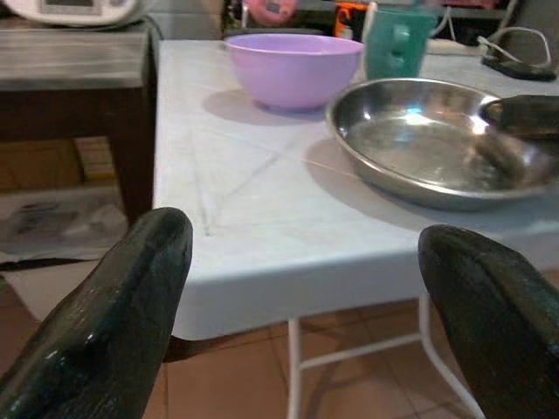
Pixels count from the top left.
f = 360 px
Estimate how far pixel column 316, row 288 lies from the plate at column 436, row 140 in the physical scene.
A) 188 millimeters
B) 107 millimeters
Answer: A)
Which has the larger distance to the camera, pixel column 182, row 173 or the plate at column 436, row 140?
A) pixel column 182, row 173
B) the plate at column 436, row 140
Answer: B)
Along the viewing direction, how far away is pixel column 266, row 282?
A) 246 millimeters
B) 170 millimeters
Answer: B)
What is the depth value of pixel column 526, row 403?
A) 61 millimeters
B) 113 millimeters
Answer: A)
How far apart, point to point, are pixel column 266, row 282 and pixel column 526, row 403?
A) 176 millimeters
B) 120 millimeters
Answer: B)
